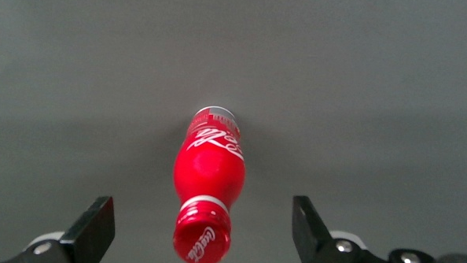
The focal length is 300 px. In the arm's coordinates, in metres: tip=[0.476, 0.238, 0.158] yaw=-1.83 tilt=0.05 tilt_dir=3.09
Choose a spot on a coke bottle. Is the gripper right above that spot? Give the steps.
Coke bottle: pixel (209, 168)
Spot straight below the gripper: (200, 195)
Error right in the picture ≈ 0.004 m
Error up in the picture ≈ 0.003 m
Picture right, in the arm's axes = (cos(yaw), sin(yaw)) = (cos(-1.83), sin(-1.83)) = (-0.256, -0.967)
Picture up, in the arm's axes = (-sin(yaw), cos(yaw)) = (0.967, -0.256)
Move = error right × picture right + error up × picture up = 0.004 × (-0.256, -0.967) + 0.003 × (0.967, -0.256) = (0.002, -0.005) m
Target = tip + move = (0.476, 0.238) + (0.002, -0.005) = (0.478, 0.233) m
Distance to move = √(0.002² + (-0.005)²) = 0.005 m
Lined up (within 0.02 m)? 0.005 < 0.02, so yes
